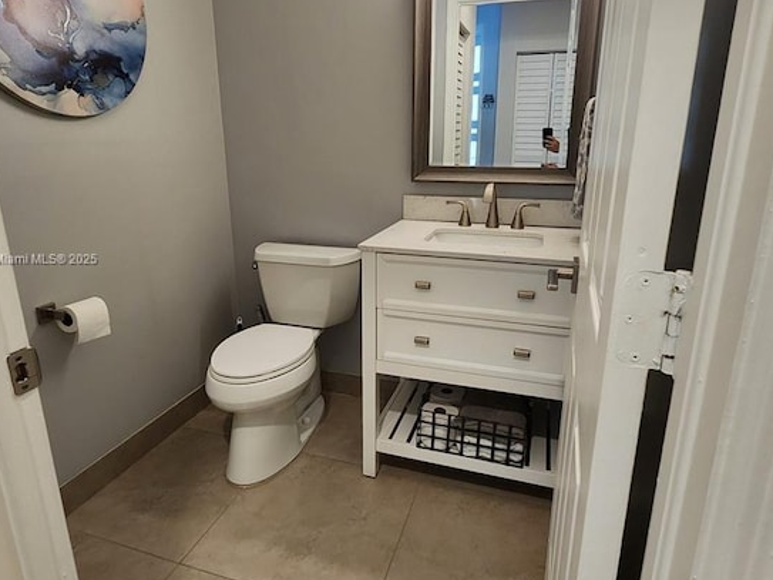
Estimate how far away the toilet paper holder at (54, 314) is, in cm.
150.6
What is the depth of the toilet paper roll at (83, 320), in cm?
151.2
